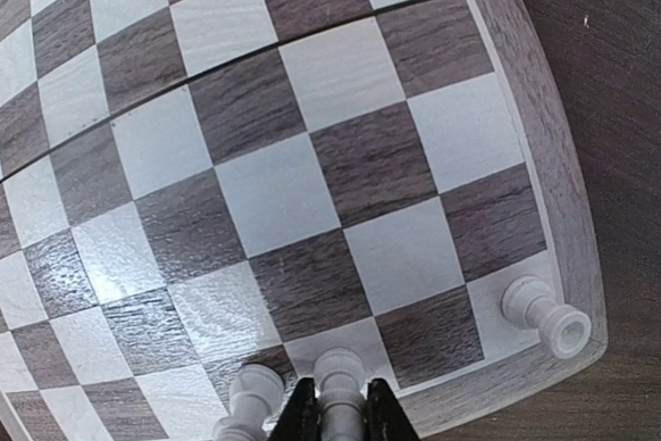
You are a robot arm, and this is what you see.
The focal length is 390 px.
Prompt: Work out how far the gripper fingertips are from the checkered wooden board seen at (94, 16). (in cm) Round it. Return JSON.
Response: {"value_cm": 15}

